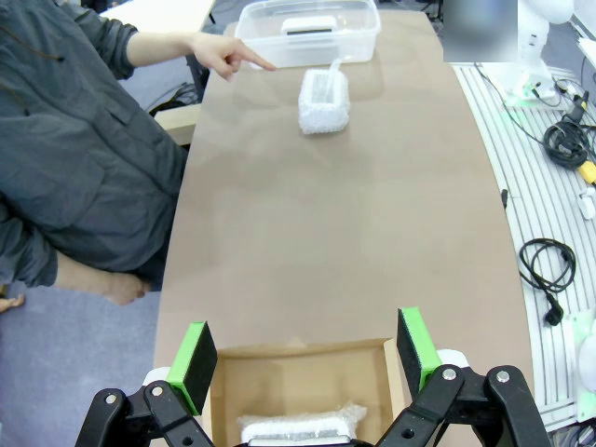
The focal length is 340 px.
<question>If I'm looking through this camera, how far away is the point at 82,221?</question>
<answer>53.3 cm.</answer>
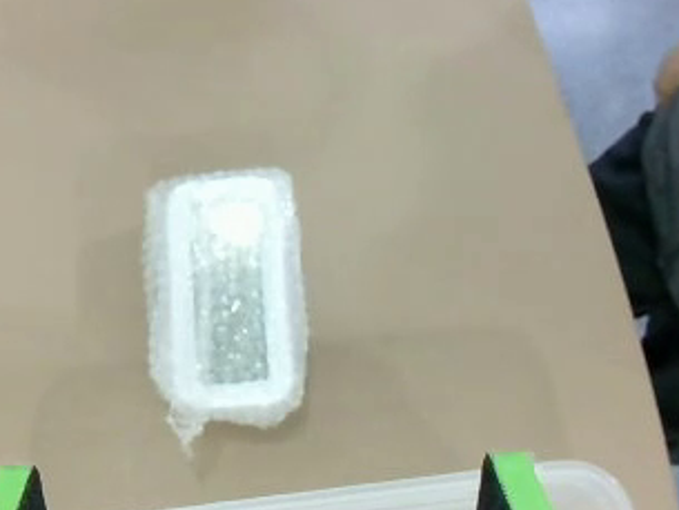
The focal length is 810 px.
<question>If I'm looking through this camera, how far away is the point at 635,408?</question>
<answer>52.9 cm.</answer>
